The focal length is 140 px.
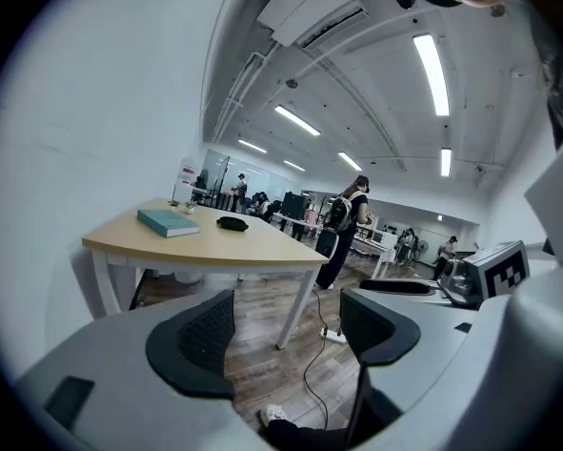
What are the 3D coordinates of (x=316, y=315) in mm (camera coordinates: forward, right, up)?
(1323, 351, -922)

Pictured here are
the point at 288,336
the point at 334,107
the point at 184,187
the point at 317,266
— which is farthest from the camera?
the point at 334,107

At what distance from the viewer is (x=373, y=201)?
5.008 meters

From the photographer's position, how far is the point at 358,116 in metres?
2.699

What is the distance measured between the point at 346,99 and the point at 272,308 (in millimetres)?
3996

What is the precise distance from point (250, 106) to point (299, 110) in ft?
5.072

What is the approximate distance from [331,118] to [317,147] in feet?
5.811

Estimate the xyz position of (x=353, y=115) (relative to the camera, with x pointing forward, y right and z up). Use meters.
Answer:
(2.745, 1.769, 2.704)

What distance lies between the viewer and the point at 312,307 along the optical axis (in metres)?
1.440

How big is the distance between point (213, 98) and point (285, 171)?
3.467 meters

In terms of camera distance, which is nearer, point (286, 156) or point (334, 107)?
point (334, 107)

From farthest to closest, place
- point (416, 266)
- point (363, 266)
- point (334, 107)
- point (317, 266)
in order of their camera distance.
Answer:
point (416, 266) → point (363, 266) → point (334, 107) → point (317, 266)

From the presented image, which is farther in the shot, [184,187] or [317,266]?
[184,187]

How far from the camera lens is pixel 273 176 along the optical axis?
536.2cm

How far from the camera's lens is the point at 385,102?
1.821 m

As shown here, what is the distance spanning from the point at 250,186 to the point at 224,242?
4995 millimetres

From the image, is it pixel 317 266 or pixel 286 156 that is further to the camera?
pixel 286 156

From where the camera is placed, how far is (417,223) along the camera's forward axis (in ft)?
13.667

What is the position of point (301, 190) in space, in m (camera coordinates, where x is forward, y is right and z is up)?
(5.390, 0.767, 1.361)

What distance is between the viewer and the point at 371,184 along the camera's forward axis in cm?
488.7

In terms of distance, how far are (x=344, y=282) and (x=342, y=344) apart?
4.846 feet

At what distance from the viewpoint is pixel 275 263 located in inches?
22.15

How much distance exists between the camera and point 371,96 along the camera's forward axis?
183.5 centimetres
